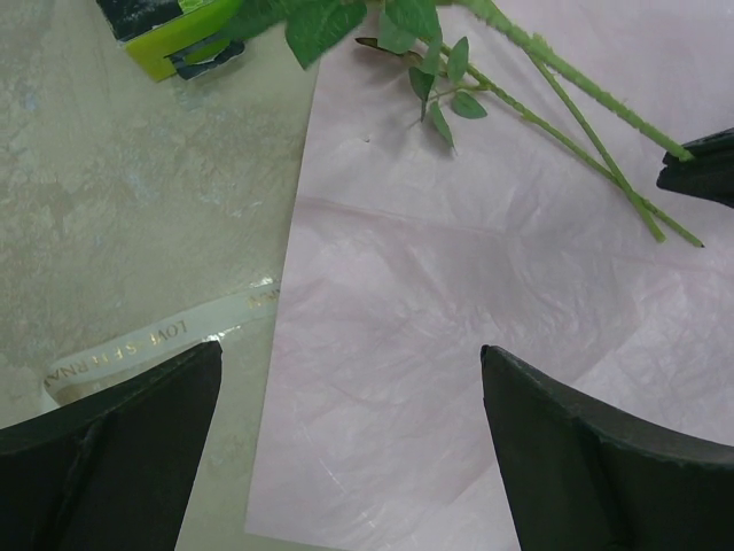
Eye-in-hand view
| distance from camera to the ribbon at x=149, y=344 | 343 mm |
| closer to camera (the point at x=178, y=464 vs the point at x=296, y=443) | the point at x=178, y=464 |
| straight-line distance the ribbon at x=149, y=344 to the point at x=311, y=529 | 192 mm |
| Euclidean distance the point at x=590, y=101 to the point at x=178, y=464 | 393 mm |
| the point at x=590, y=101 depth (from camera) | 367 mm |
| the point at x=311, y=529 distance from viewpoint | 349 mm |
